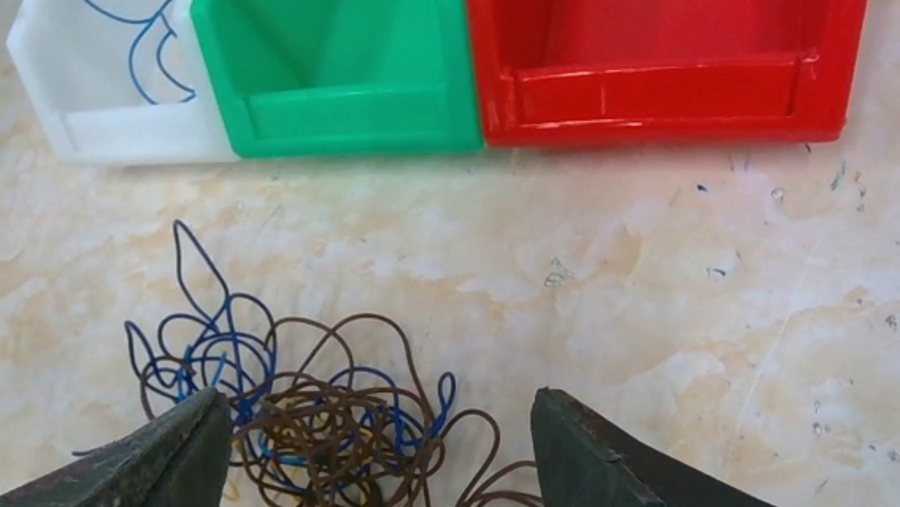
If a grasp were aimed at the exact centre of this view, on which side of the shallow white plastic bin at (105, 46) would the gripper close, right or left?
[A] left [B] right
B

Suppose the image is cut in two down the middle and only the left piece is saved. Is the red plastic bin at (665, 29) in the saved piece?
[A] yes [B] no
B

